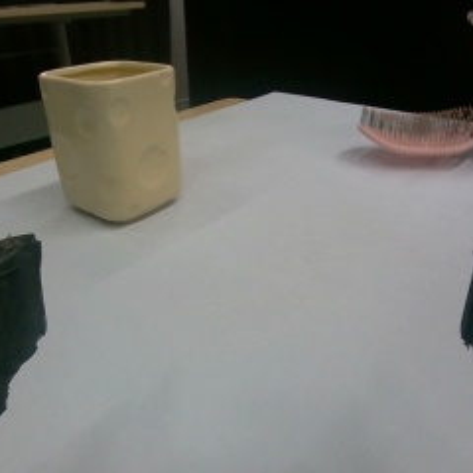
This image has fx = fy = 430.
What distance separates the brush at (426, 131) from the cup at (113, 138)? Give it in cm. roughly 32.1 centimeters
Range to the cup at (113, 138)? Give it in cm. Roughly 29.9 centimeters from the viewpoint.
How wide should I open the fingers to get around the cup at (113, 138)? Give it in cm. Best guess: 9.6 centimeters.
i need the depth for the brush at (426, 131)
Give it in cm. The brush at (426, 131) sits about 43.6 centimeters away.
